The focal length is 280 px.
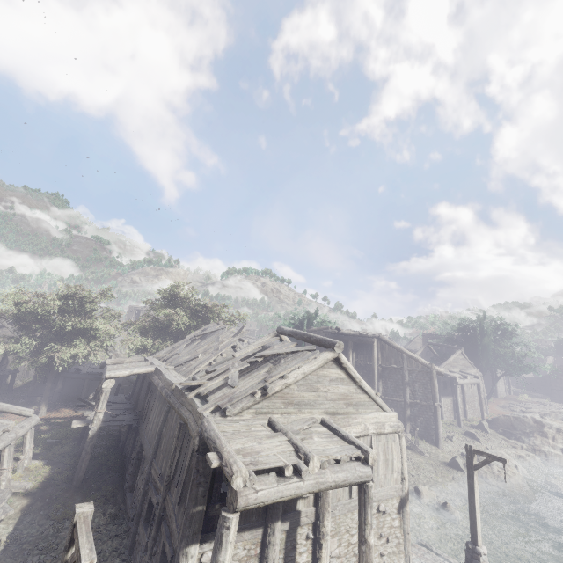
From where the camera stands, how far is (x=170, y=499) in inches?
349

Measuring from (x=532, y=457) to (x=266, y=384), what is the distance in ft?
102

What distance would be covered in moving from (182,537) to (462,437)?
28.8 metres

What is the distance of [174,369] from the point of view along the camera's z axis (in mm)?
16562

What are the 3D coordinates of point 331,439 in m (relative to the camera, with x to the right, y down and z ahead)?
(1.63, 5.18, 9.23)

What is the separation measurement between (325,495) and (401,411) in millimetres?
19470

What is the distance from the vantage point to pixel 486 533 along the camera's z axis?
1530 centimetres

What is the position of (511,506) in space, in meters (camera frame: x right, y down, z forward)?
(14.76, 14.42, 18.06)

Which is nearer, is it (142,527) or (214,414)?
(214,414)

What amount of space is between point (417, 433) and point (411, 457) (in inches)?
80.4

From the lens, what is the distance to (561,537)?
15719 mm

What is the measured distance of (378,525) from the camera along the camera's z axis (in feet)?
36.9

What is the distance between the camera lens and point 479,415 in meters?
35.6

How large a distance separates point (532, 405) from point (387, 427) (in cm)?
4609

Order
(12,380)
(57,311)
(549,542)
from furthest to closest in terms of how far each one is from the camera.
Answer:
(12,380)
(57,311)
(549,542)

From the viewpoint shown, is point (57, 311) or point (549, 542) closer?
point (549, 542)

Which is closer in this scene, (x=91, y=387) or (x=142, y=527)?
(x=142, y=527)

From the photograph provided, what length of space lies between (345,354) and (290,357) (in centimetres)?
2002

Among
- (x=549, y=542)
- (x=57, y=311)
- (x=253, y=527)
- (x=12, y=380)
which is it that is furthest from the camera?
(x=12, y=380)

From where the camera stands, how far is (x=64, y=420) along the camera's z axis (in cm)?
2181

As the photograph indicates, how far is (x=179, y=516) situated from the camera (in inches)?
316

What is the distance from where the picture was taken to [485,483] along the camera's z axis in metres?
20.4

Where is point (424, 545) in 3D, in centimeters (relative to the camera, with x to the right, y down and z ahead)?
(677, 1252, 1333)
